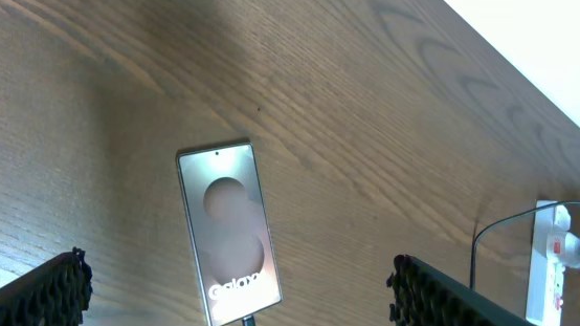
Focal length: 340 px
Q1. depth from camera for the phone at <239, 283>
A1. about 32.2cm

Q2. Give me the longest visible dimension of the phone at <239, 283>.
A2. about 16.2cm

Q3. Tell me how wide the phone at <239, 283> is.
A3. about 7.7cm

